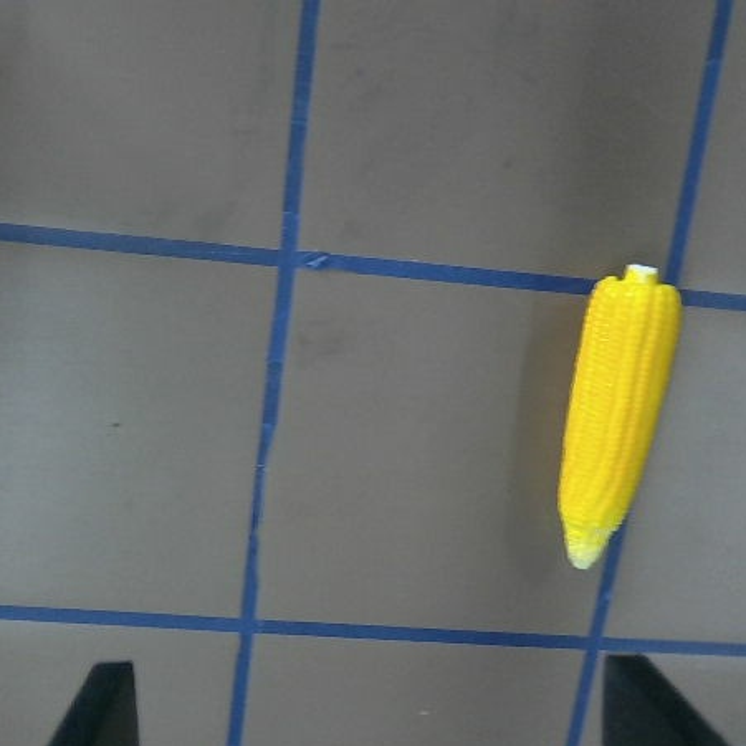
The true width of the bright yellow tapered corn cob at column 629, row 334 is 4.9 centimetres.
